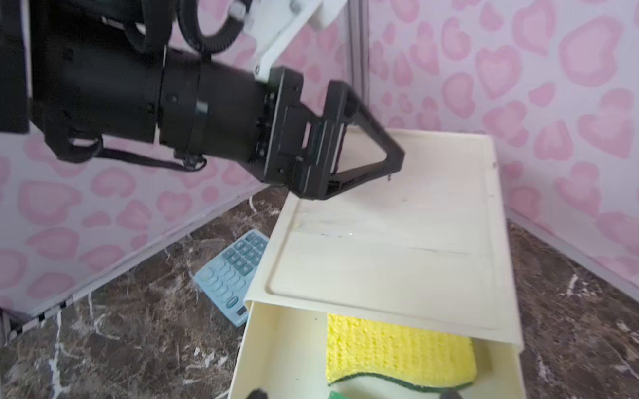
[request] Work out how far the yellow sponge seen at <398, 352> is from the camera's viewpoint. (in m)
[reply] 0.23 metres.
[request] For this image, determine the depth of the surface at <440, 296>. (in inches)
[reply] 8 inches.
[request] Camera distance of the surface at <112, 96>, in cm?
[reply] 18 centimetres.
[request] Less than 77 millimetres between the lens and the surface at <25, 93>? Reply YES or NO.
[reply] NO.
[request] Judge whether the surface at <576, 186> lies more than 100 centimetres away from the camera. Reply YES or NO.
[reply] NO.
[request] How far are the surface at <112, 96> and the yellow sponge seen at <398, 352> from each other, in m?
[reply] 0.23 metres.
